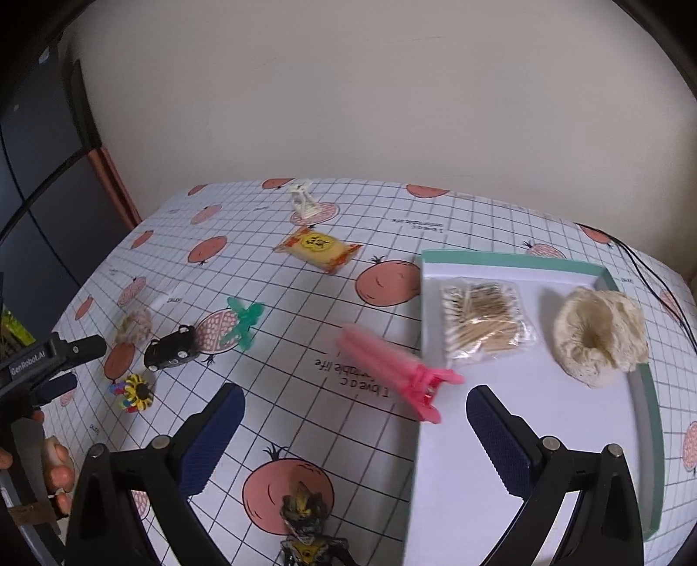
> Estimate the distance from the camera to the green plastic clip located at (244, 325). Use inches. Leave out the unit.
9.7
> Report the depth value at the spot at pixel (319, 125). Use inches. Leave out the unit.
16.9
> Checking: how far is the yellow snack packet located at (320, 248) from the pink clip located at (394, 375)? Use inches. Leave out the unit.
6.7
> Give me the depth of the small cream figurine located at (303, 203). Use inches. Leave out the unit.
14.0
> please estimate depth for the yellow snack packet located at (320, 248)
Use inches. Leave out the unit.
11.0
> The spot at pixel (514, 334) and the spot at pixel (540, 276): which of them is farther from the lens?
spot at pixel (540, 276)
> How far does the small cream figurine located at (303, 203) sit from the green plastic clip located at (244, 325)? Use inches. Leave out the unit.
7.9
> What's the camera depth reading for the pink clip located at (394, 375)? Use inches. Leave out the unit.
6.2
